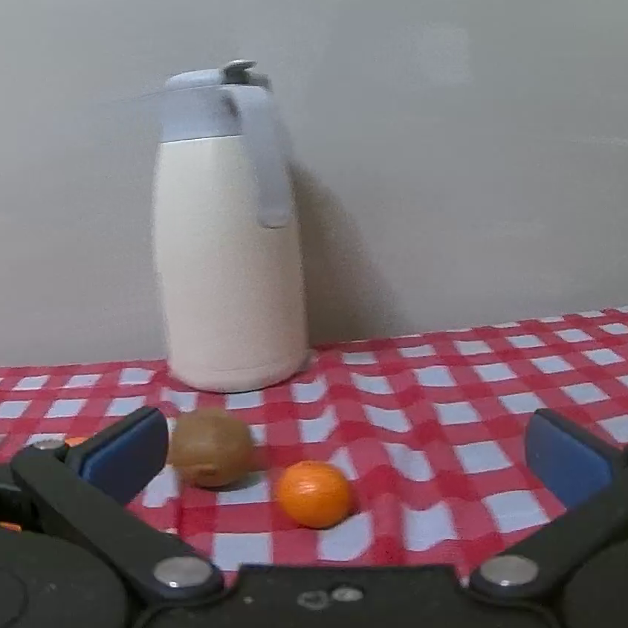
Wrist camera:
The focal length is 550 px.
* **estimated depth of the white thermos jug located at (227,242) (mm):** 410
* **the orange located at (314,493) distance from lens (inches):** 10.3
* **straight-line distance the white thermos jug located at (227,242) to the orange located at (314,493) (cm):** 21.4
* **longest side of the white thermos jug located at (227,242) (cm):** 25.4
